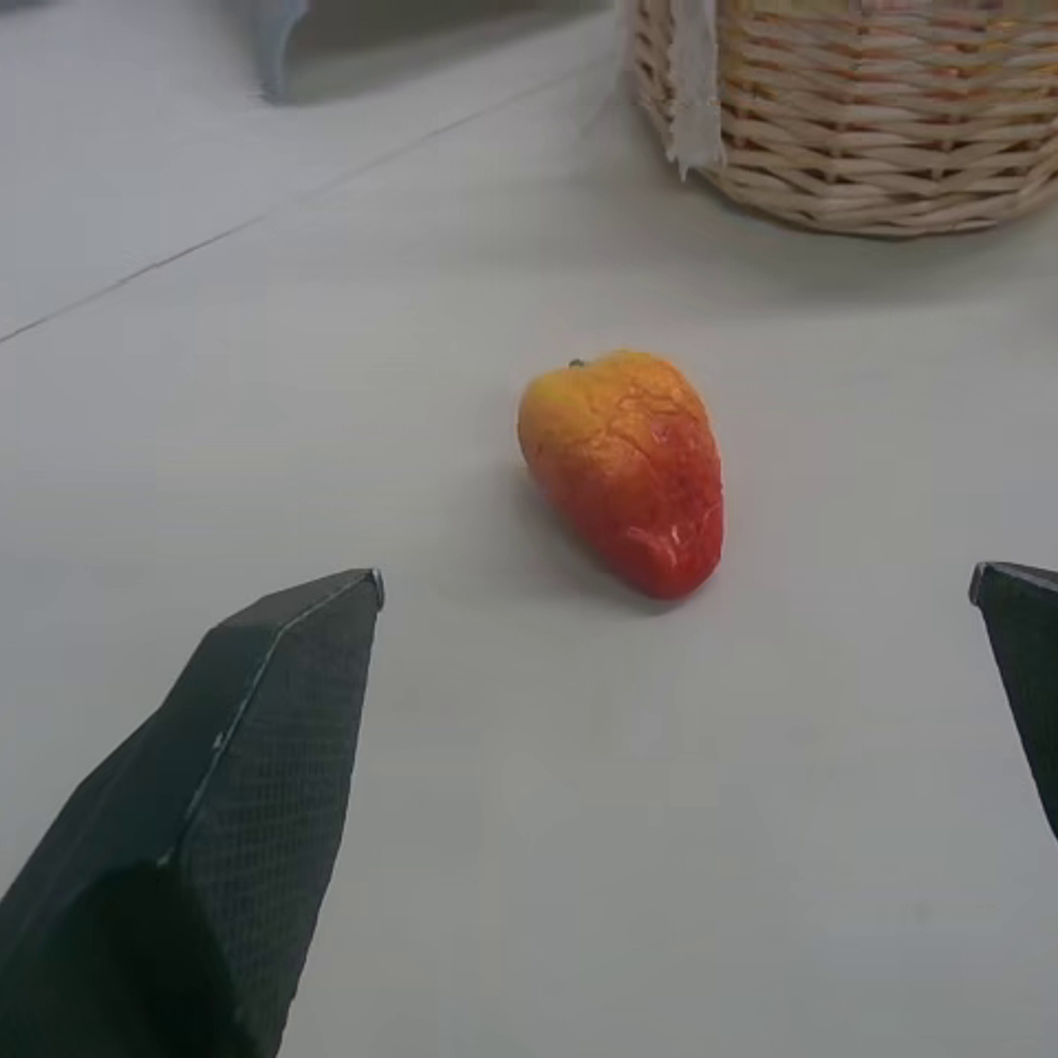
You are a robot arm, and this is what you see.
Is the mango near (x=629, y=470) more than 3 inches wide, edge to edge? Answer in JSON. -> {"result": false}
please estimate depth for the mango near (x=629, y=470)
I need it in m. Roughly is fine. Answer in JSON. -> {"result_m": 0.23}
